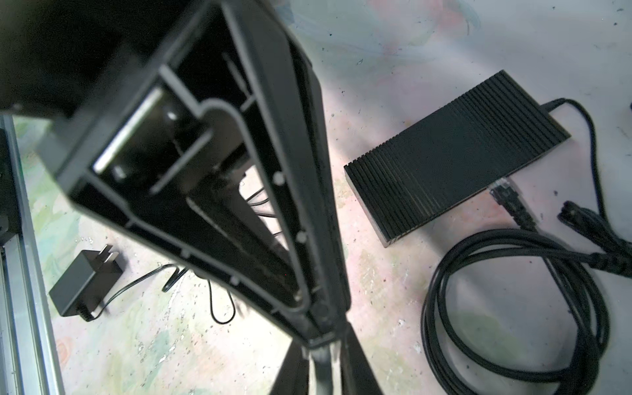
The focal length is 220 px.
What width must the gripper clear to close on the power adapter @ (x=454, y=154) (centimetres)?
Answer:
6.7 cm
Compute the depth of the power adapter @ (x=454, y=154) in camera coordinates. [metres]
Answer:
0.166 m
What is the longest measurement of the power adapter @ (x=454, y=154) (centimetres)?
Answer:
14.3 cm
